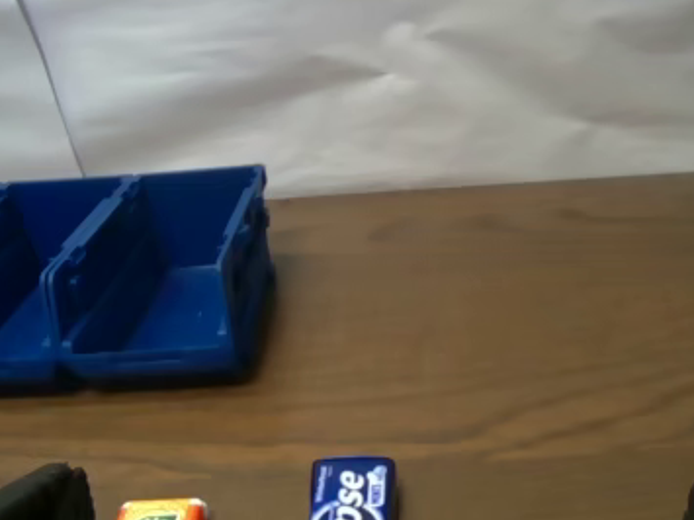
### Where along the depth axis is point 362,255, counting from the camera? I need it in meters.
approximately 0.499 meters

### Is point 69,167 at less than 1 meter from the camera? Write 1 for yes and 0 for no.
1

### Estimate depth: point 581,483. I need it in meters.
approximately 0.289 meters

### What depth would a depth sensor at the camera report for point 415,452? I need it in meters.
approximately 0.318 meters

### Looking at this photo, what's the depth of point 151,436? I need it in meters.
approximately 0.351 meters

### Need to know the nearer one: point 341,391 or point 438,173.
point 341,391

